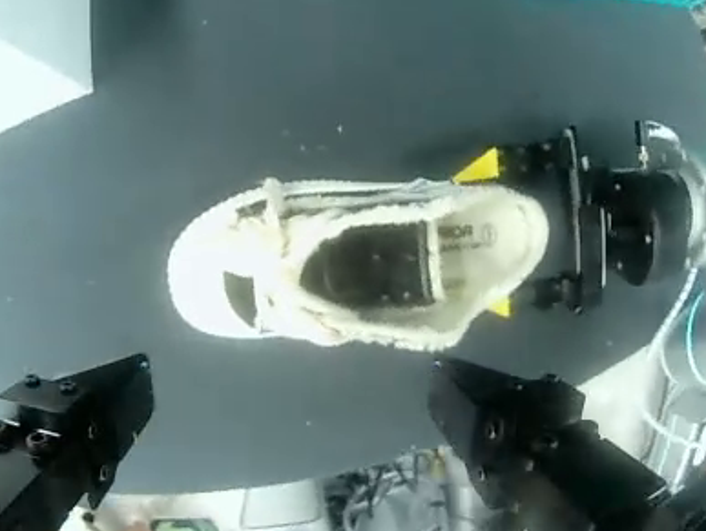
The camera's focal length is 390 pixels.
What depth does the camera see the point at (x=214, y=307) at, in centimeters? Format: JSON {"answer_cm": 22.4}
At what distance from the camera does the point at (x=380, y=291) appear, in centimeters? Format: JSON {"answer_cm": 21.5}
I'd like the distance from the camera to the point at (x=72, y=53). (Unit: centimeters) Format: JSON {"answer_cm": 19.7}
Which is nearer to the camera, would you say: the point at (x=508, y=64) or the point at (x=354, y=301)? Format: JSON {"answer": "point at (x=354, y=301)"}
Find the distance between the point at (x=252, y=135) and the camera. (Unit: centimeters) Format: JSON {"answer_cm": 26.2}
